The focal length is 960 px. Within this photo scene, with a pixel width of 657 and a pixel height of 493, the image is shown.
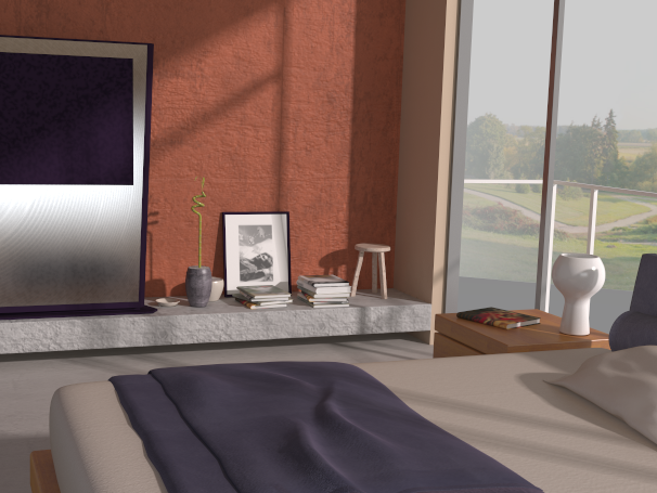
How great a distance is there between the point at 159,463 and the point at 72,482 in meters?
0.25

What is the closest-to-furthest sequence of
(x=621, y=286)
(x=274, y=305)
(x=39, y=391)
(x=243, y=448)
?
(x=243, y=448) < (x=39, y=391) < (x=274, y=305) < (x=621, y=286)

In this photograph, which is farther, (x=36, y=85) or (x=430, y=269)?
(x=430, y=269)

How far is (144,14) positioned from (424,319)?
262 centimetres

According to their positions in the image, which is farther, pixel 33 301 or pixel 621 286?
pixel 621 286

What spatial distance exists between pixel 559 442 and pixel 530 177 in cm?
2041

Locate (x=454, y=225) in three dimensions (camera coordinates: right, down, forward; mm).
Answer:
(815, -133, 6231)

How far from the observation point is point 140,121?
5.57 m

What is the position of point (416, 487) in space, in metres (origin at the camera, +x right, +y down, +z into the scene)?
(0.21, 0.57, 2.30)

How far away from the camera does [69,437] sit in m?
2.70

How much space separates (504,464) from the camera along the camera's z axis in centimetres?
257

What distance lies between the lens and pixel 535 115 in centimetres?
2243

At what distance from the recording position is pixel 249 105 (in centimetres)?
624

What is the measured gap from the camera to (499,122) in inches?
894

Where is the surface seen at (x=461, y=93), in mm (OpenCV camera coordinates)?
(842, -970, 6112)

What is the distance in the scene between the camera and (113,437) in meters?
2.66

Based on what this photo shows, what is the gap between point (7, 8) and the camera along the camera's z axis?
18.4 ft

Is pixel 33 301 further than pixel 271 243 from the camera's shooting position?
No

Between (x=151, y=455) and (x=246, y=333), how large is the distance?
10.9 ft

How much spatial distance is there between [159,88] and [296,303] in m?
1.61

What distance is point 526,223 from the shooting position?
74.8ft

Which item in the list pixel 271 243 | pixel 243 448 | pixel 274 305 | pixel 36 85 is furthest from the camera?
pixel 271 243

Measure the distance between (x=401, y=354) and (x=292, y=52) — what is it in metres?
2.09
